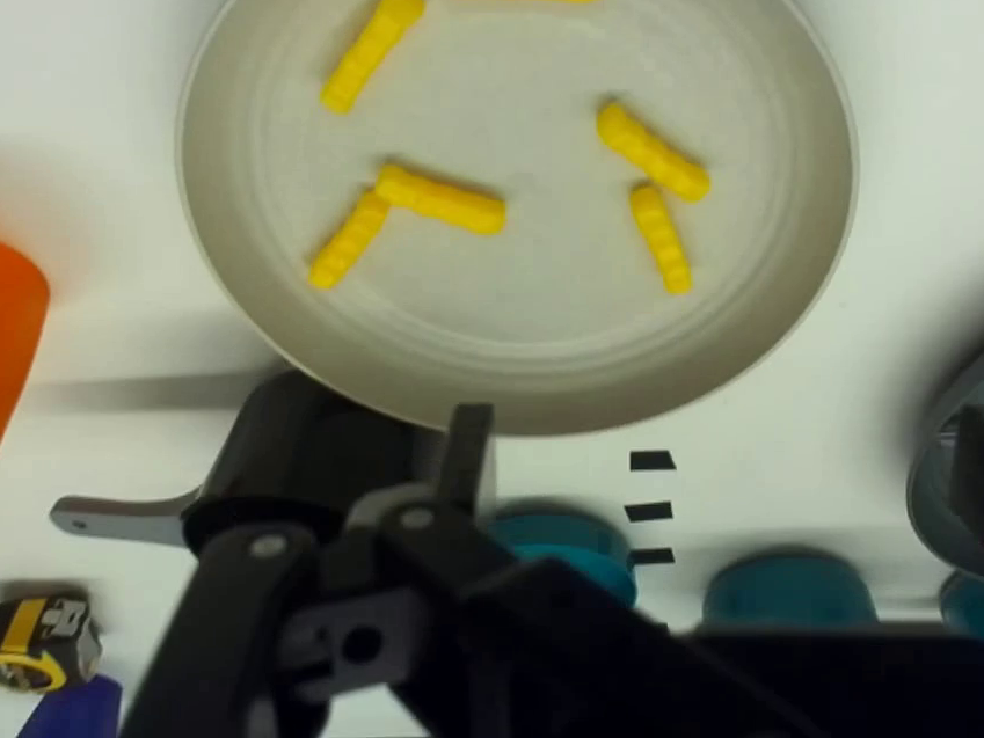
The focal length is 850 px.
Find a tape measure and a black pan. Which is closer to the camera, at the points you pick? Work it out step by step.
Tape measure: pixel (37, 641), depth ≈ 54.2 cm
Black pan: pixel (296, 447), depth ≈ 37.9 cm
Depths: 37.9 < 54.2
Closer to the camera: black pan
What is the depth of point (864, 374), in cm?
42.2
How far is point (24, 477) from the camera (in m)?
0.491
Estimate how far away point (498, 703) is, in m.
0.098
